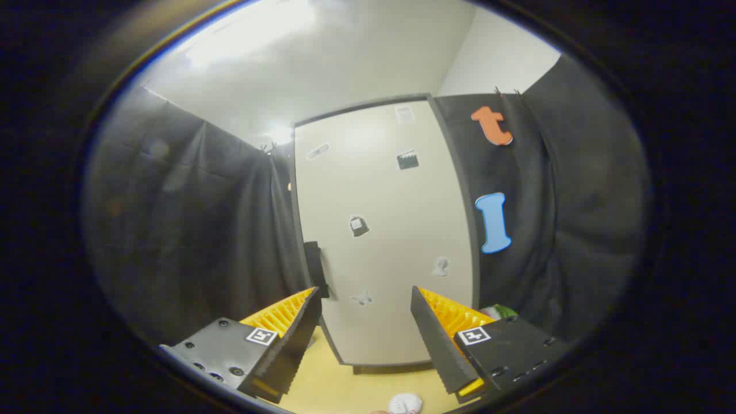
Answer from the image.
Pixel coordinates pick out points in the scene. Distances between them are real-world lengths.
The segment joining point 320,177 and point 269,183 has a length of 868 millimetres.
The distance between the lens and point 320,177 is 388 millimetres.
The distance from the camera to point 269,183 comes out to 1054 millimetres.
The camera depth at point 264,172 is 1027 millimetres.
